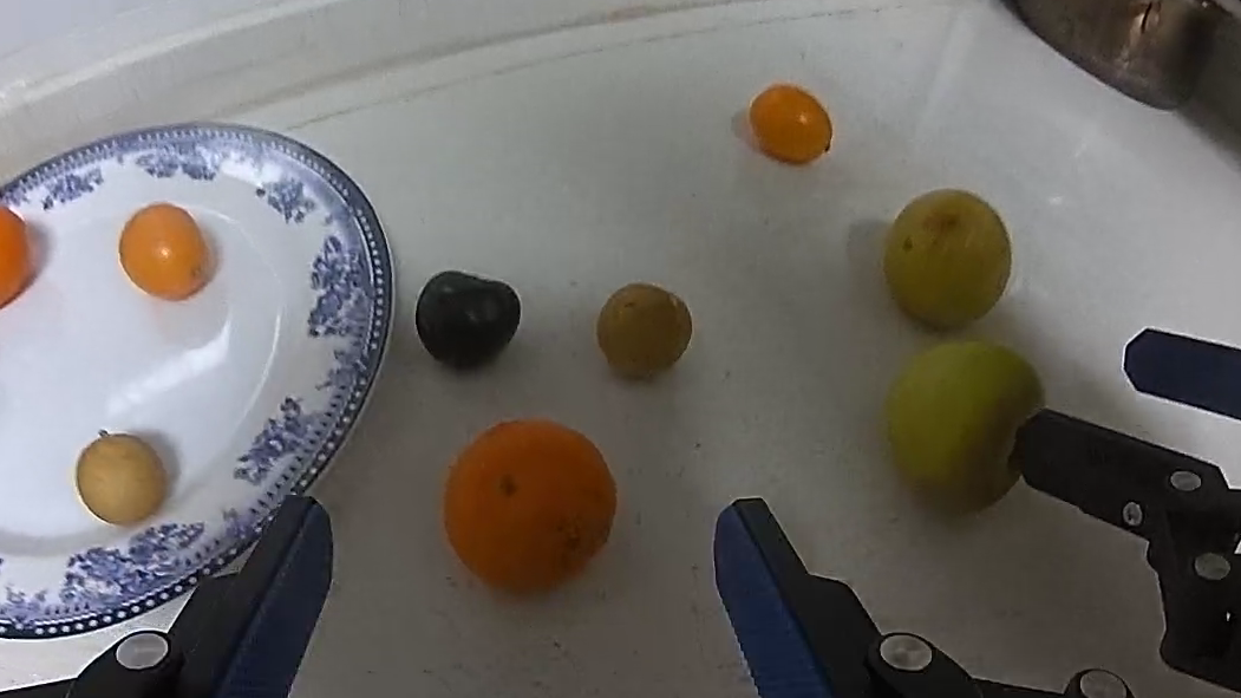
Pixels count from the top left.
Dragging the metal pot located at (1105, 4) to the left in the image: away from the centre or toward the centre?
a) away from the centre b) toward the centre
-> b
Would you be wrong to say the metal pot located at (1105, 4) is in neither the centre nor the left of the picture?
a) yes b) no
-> b
